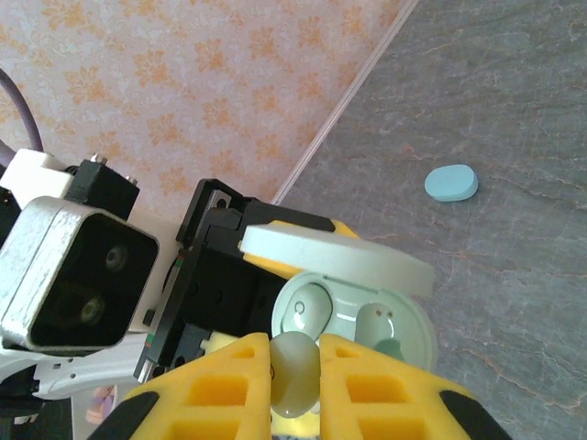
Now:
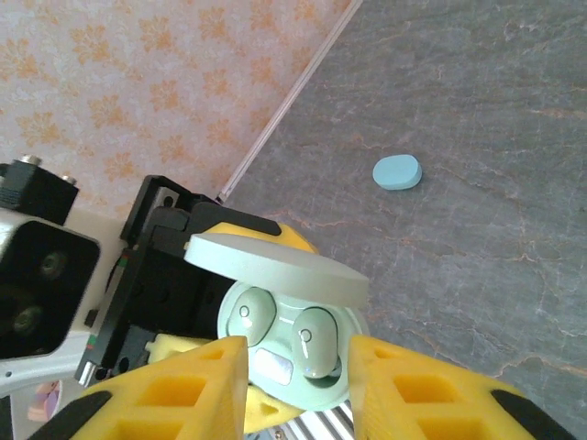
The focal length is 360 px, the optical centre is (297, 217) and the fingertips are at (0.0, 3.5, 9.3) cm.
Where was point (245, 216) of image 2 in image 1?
[298, 214]
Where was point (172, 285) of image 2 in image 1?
[226, 287]
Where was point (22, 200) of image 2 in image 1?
[90, 195]
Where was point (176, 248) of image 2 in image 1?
[230, 247]
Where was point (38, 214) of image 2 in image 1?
[104, 208]
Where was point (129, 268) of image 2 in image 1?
[185, 267]
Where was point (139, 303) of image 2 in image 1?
[195, 303]
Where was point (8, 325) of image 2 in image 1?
[75, 321]
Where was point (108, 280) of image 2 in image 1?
[165, 281]
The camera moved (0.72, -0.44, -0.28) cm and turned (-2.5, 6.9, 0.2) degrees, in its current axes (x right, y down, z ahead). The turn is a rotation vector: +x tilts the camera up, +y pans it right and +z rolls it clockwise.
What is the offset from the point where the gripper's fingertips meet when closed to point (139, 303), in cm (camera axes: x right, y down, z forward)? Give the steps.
Match in image 1: (195, 303)
Lens distortion: too large to triangulate
Depth by eye ≈ 15.1 cm
Right of the camera = (x - centre x) · depth / focal length = (139 - 297) · 15.1 / 360 = -6.6 cm
Down from the camera = (y - centre y) · depth / focal length = (303 - 217) · 15.1 / 360 = 3.6 cm
Offset = (right, down, depth) - fingertips = (-6.6, 3.6, 15.1) - (0.0, 3.5, 9.3) = (-6.6, 0.1, 5.8) cm
Between the fingers? no
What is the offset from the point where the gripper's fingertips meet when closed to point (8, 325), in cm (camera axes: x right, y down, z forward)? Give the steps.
Match in image 1: (75, 321)
Lens distortion: small
Without the rotation = (75, 321) rotated by (2.5, -6.9, -0.2) degrees = (14, 313)
Parallax in y = 313 - 325 = -12 px
Pixels from centre = 313 - 217 = 96 px
Depth = (focal length · move down - pixels from centre · move ahead) / parallax = (360 · (-0.44) - 96 · (-0.28)) / (-12) = (-158.4 - (-26.88)) / (-12) = -131.52 / (-12) = 11.0 cm
Right of the camera ≈ -9.0 cm
Down from the camera ≈ 3.3 cm
Offset = (right, down, depth) - fingertips = (-9.0, 3.3, 11.0) - (0.0, 3.5, 9.3) = (-9.0, -0.2, 1.7) cm
Between the fingers? no
